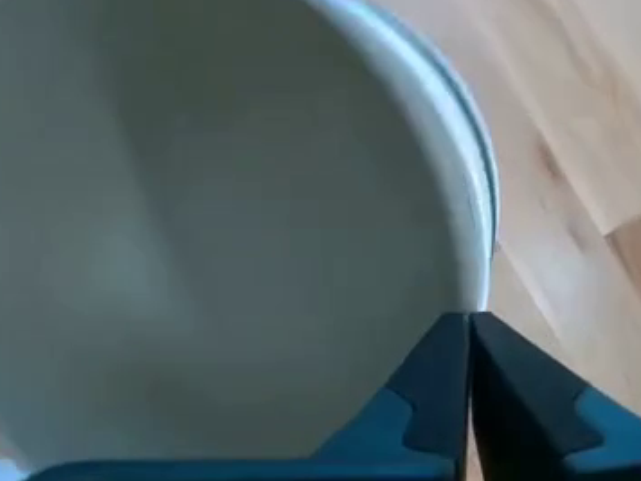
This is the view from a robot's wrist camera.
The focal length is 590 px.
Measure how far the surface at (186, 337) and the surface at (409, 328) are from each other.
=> About 7.1 centimetres apart.
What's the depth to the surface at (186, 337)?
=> 18.5 centimetres from the camera.
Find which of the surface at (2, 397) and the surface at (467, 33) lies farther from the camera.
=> The surface at (467, 33) is farther.
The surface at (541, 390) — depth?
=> The camera is 7.0 centimetres from the surface at (541, 390).
